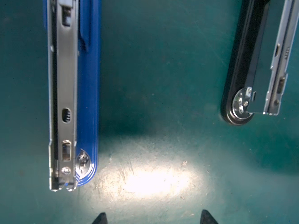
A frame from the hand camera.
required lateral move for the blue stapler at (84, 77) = left
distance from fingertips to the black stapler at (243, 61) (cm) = 14
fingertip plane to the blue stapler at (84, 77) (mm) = 57
